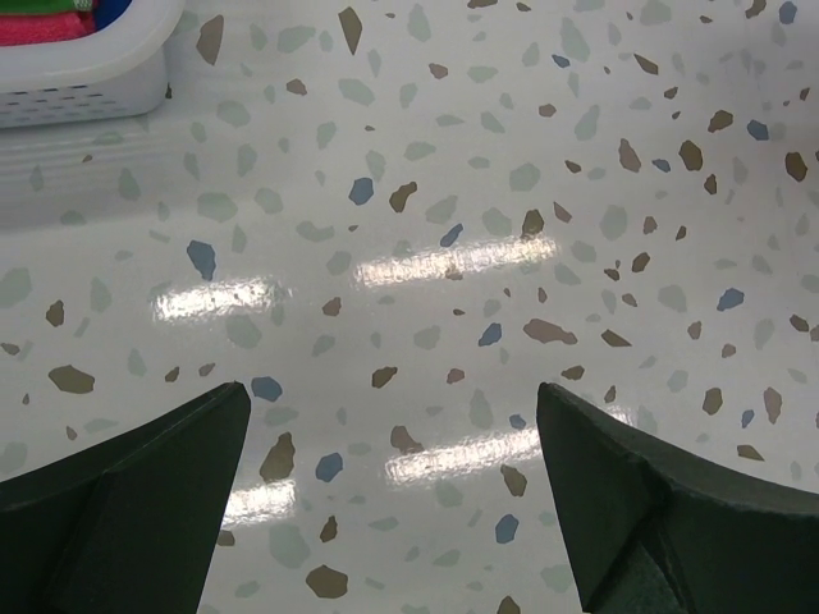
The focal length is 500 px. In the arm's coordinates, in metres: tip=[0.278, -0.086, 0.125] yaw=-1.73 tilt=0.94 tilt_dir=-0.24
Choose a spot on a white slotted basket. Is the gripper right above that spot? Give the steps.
White slotted basket: pixel (109, 73)
Going straight down, the gripper lands at: (375, 378)
Offset right in the image ≈ -0.089 m
Offset up in the image ≈ 0.100 m
Image right, in the arm's axes = (cos(yaw), sin(yaw)) = (cos(-1.73), sin(-1.73)) = (-0.159, -0.987)
Image up, in the arm's axes = (-sin(yaw), cos(yaw)) = (0.987, -0.159)
Move = offset right × image right + offset up × image up = -0.089 × (-0.159, -0.987) + 0.100 × (0.987, -0.159) = (0.113, 0.072) m
New position = tip + move = (0.278, -0.086) + (0.113, 0.072) = (0.391, -0.014) m
Distance to move = √(0.113² + 0.072²) = 0.134 m
Lined up (within 0.02 m)? 0.134 ≥ 0.02, so no
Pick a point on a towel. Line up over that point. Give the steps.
Towel: pixel (64, 26)
Going straight down, the gripper lands at: (375, 378)
Offset right in the image ≈ -0.139 m
Offset up in the image ≈ 0.156 m
Image right, in the arm's axes = (cos(yaw), sin(yaw)) = (cos(-1.73), sin(-1.73)) = (-0.159, -0.987)
Image up, in the arm's axes = (-sin(yaw), cos(yaw)) = (0.987, -0.159)
Move = offset right × image right + offset up × image up = -0.139 × (-0.159, -0.987) + 0.156 × (0.987, -0.159) = (0.176, 0.112) m
New position = tip + move = (0.278, -0.086) + (0.176, 0.112) = (0.454, 0.026) m
Distance to move = √(0.176² + 0.112²) = 0.209 m
Lined up before moving (within 0.02 m)? 0.209 ≥ 0.02, so no
